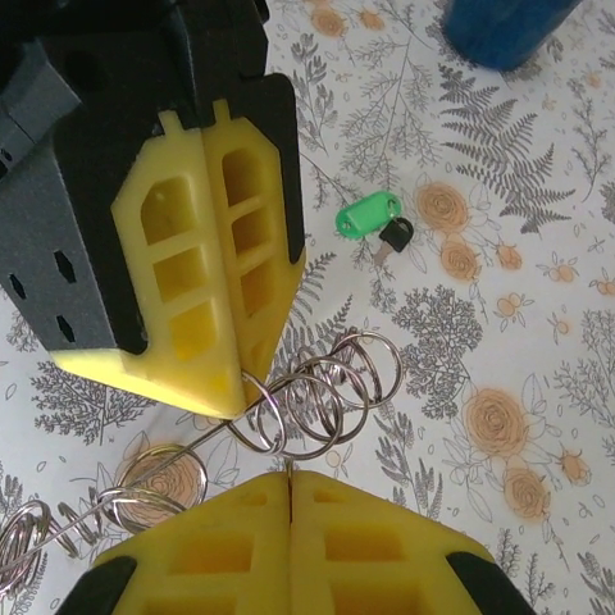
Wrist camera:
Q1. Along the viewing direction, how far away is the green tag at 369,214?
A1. 32.2 centimeters

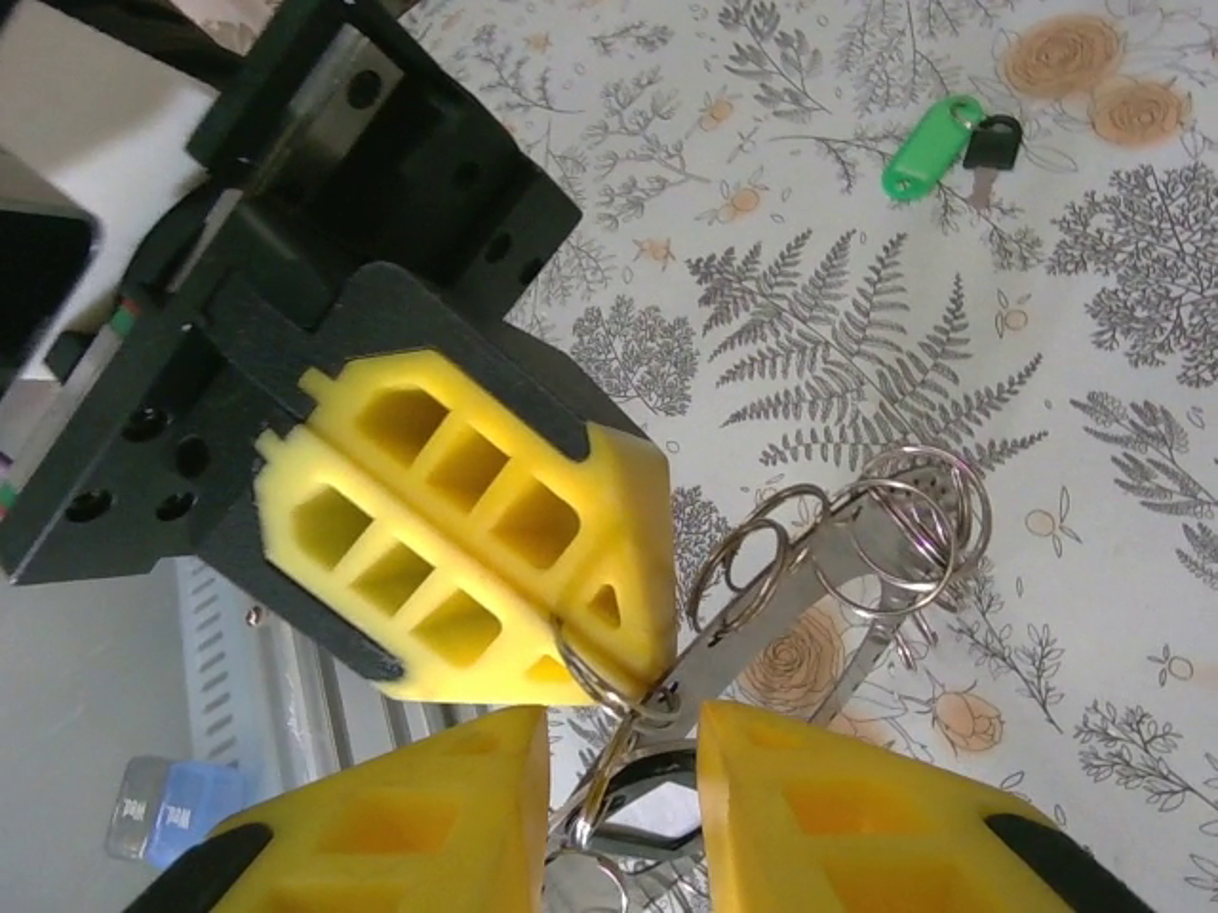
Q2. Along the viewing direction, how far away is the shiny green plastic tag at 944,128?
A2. 28.9 centimeters

